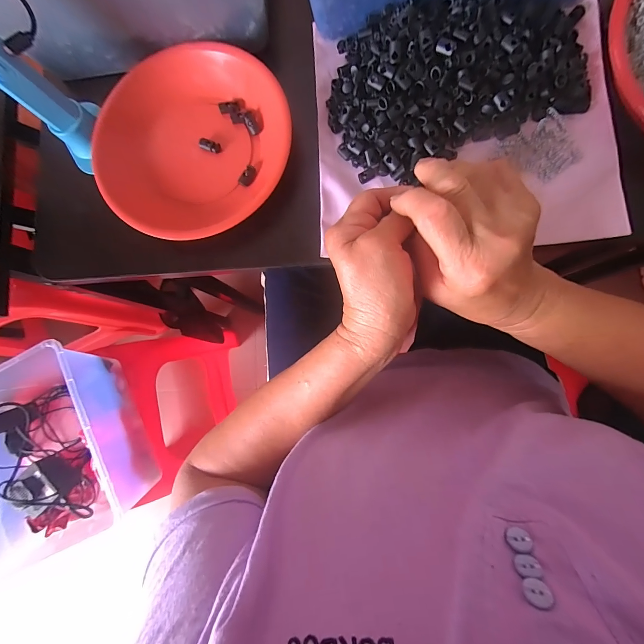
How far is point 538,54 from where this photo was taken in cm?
27.4

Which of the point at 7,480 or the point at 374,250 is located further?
the point at 7,480

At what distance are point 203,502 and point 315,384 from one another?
4.82 inches

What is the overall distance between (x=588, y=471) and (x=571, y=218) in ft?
0.681

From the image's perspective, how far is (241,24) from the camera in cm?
30.0

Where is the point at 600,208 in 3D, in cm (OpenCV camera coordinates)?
(23.9, -9.7, 27.0)

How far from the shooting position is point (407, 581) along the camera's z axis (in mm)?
156

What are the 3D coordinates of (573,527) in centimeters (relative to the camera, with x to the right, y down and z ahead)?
(13.4, 10.9, 16.8)

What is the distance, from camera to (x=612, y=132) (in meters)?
0.277

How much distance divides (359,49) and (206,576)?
0.436 metres

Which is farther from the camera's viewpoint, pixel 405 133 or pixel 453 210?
pixel 405 133

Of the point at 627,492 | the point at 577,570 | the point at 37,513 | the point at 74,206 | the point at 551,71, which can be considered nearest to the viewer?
the point at 577,570

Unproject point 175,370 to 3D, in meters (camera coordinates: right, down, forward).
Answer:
(-0.498, 0.166, 1.070)

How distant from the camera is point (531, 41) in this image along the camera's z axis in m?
0.274

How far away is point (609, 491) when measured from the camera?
18.1 cm

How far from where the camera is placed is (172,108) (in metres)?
0.323

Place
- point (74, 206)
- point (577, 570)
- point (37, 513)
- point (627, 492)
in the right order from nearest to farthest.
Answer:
point (577, 570)
point (627, 492)
point (74, 206)
point (37, 513)

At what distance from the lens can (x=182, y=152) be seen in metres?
0.321

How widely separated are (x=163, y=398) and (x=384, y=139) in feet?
3.529

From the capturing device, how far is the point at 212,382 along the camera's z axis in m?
0.901

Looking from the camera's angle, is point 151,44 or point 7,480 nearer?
point 151,44

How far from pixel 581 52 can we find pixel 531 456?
0.355m

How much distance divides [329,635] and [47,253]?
0.426 m
